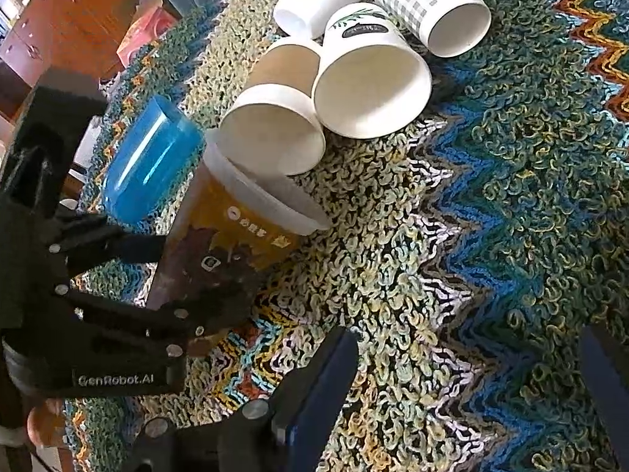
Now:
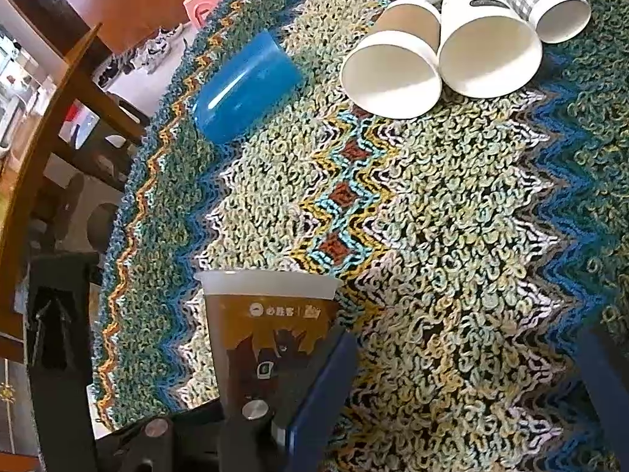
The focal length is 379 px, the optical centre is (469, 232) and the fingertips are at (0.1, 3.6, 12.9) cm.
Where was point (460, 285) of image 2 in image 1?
[371, 359]
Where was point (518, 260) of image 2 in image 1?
[428, 324]
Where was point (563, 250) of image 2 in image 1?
[478, 307]
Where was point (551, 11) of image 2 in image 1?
[442, 22]
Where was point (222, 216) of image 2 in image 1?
[147, 300]
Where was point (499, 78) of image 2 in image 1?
[389, 112]
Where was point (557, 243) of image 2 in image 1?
[470, 299]
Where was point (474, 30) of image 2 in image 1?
[348, 65]
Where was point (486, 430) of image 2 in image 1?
out of view
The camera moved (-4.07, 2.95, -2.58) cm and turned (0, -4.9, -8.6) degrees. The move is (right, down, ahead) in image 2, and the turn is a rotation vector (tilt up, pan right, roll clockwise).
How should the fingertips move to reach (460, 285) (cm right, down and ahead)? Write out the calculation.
Same point in image 1: (371, 359)
Lens distortion: too large to triangulate
Depth by eye ~ 22.1 cm
Right of the camera = (x - centre x) * depth / focal length = (460 - 469) * 22.1 / 379 = -0.5 cm
Down from the camera = (y - centre y) * depth / focal length = (285 - 232) * 22.1 / 379 = 3.1 cm
Offset = (right, down, depth) - fingertips = (-0.5, 3.1, 22.1) - (0.1, 3.6, 12.9) = (-0.6, -0.5, 9.2) cm
Would the fingertips close on that exact spot? no
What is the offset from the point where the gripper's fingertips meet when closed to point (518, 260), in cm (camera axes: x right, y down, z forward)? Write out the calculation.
Same point in image 1: (428, 324)
Lens distortion: small
With the camera's turn undone = (428, 324) rotated by (0, 4.9, 8.6) degrees = (447, 319)
Disparity in x = 447 - 518 = -71 px
Pixels from centre = 447 - 469 = -22 px
Depth = (focal length * move right - pixels from centre * move ahead) / disparity = (379 * (-4.07) - (-22) * (-2.58)) / (-71) = (-1542.53 - 56.76) / (-71) = -1599.29 / (-71) = 22.5 cm
Right of the camera = (x - centre x) * depth / focal length = (518 - 469) * 22.5 / 379 = 2.9 cm
Down from the camera = (y - centre y) * depth / focal length = (260 - 232) * 22.5 / 379 = 1.7 cm
Offset = (right, down, depth) - fingertips = (2.9, 1.7, 22.5) - (0.1, 3.6, 12.9) = (2.8, -1.9, 9.6) cm
Would the fingertips close on that exact spot? no
